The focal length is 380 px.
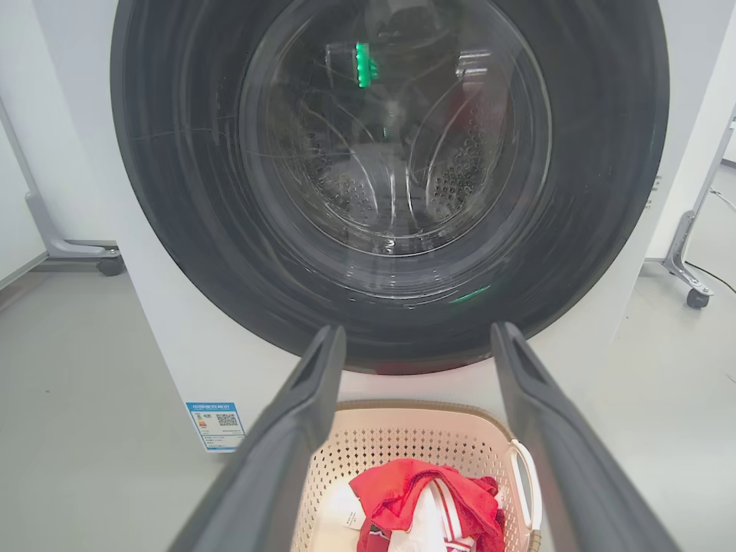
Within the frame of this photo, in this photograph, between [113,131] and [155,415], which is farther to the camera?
[155,415]

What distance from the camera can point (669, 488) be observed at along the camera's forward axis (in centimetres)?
55.4

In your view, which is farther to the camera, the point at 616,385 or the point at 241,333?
the point at 616,385

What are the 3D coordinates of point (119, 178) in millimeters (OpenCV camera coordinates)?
(-245, -97, 400)

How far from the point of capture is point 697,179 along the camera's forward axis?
0.915 metres

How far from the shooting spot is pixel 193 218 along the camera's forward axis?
1.301ft

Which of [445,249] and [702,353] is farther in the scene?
[702,353]

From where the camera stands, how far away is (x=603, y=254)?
346 mm

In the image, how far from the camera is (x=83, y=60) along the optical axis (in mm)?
341

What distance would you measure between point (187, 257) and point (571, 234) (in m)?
0.398

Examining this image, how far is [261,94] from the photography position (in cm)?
36.9

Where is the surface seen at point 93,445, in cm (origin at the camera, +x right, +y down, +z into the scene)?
(-37.5, 23.2, 53.3)

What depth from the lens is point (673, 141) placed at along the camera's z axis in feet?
1.114

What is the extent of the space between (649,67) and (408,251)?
0.910ft

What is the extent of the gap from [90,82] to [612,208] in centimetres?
48.4

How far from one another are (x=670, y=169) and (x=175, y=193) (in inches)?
19.56

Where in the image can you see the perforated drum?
[458, 169]

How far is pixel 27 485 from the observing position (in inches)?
18.78
